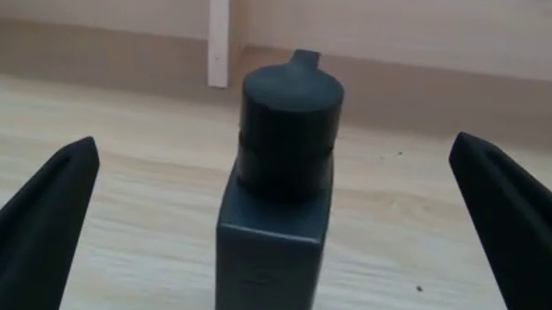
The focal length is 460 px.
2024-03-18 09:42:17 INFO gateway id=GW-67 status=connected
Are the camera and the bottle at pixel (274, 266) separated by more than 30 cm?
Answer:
no
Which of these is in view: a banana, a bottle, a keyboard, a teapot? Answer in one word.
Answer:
Bottle
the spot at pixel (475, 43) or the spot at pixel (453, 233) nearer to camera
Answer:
the spot at pixel (453, 233)
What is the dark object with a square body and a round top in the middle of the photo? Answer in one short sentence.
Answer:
It looks like a small dark bottle with a round cap.
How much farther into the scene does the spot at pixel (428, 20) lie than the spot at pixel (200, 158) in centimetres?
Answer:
12.5 cm
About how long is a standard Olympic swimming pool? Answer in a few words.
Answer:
About 50 metres
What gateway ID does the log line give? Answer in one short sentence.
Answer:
The gateway ID is GW-67.
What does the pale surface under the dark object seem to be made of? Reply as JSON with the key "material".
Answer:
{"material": "wood"}
